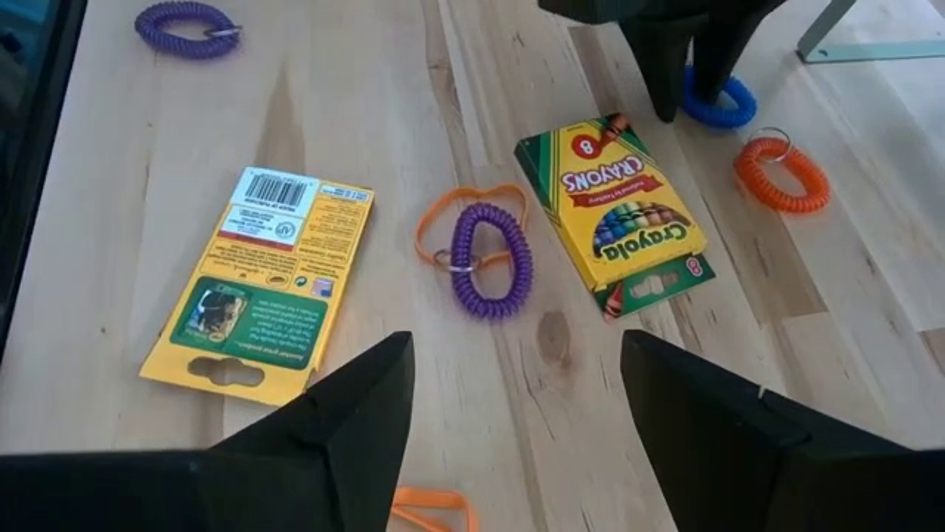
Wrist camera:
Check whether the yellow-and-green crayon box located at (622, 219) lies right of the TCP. Yes
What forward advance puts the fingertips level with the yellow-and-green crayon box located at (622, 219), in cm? Approximately 15.4 centimeters
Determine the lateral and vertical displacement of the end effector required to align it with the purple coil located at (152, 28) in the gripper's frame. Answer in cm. Left: 21.5 centimeters and up: 8.8 centimeters
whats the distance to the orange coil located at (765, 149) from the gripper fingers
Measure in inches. Approximately 10.3 inches
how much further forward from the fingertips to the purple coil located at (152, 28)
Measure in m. Approximately 0.227 meters
